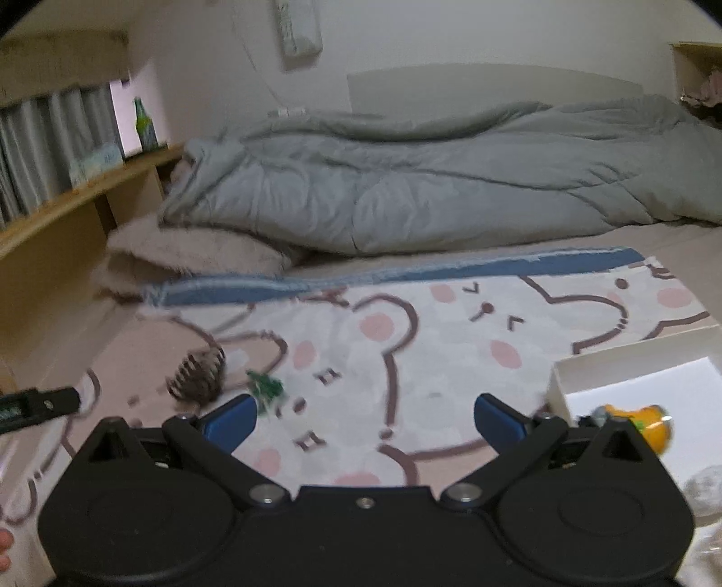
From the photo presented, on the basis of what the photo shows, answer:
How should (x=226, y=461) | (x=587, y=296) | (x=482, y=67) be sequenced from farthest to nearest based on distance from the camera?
(x=482, y=67) > (x=587, y=296) > (x=226, y=461)

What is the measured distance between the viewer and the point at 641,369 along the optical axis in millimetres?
281

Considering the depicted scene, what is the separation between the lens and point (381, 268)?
61.7cm

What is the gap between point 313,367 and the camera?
41.7 cm

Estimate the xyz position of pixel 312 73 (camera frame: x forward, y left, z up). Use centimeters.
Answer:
(90.9, 18.9, 80.2)

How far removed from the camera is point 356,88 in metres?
0.931

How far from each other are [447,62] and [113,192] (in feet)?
3.847

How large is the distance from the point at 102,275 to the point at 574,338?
3.070ft

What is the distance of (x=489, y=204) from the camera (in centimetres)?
59.8

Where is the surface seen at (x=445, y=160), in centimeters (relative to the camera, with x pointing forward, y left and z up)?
(65.8, -16.6, 32.7)

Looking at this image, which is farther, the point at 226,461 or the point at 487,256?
the point at 487,256

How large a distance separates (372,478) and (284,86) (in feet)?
3.850

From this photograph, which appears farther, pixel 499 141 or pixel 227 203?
pixel 499 141

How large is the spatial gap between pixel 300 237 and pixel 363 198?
0.482ft

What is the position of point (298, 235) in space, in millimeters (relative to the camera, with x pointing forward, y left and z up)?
(623, 134, 149)

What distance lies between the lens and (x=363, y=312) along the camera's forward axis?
0.464m

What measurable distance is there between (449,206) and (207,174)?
0.472 metres

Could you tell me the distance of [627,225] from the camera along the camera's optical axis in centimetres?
58.7

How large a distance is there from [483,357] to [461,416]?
0.087m

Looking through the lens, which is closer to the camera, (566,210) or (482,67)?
(566,210)

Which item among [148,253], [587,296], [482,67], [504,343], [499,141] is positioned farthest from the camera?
[482,67]

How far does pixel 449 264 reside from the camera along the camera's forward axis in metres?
0.563

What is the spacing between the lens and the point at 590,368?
0.941ft
